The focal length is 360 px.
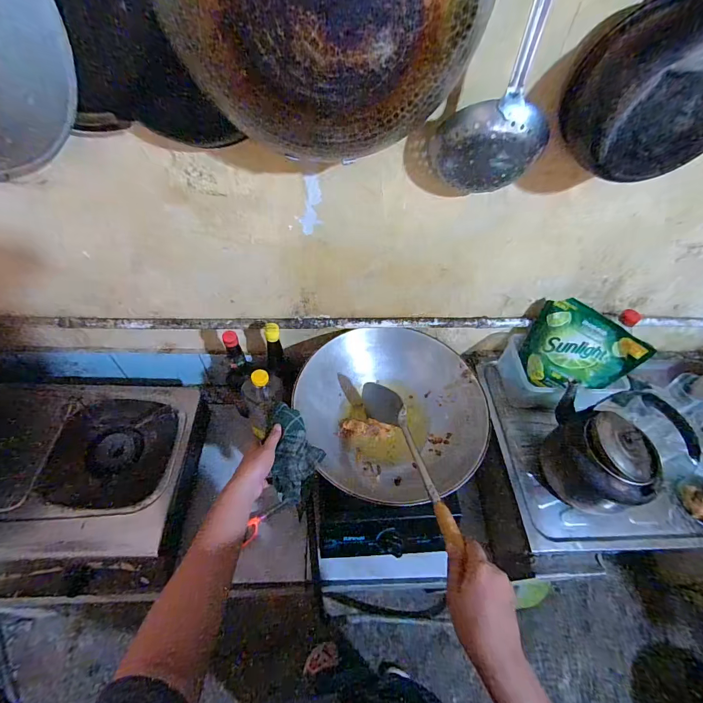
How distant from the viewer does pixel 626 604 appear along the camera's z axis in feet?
4.23

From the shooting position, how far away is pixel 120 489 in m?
0.70

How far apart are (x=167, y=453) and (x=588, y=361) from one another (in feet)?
2.93

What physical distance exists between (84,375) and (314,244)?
700 millimetres

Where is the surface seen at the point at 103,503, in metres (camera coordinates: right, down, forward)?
(-0.471, 0.288, 0.681)

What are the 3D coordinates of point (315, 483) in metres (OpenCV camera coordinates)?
(-0.073, 0.269, 0.729)

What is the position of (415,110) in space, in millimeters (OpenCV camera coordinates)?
(69, -262, 389)

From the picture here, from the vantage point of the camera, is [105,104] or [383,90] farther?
[105,104]

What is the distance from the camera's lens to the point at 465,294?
2.542ft

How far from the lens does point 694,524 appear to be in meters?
0.68

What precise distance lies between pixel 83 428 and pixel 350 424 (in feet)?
1.82

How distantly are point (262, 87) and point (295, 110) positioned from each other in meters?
0.04

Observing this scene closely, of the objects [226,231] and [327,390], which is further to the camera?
[327,390]

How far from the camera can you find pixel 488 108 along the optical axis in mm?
441

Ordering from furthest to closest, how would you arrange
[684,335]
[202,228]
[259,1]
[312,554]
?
[684,335]
[312,554]
[202,228]
[259,1]

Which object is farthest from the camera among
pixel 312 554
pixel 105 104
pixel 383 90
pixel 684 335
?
pixel 684 335

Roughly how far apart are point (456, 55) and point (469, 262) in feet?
1.27

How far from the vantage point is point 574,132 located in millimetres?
480

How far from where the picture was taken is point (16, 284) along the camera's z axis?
28.60 inches

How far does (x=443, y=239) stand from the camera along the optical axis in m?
0.66

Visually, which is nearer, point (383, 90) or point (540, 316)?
point (383, 90)

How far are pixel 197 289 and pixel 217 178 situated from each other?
256 millimetres

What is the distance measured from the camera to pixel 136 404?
2.538 feet
